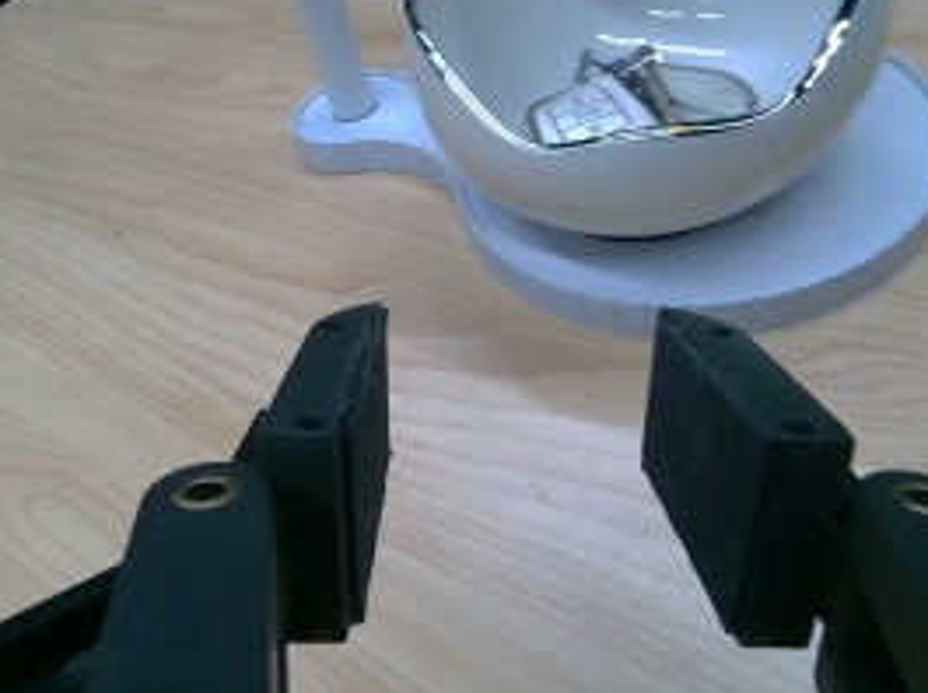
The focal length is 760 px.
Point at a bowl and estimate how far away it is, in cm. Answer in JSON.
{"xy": [646, 54], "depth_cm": 26.2}
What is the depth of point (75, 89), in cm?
44.9
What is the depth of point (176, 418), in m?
0.257
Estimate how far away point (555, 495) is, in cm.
20.8
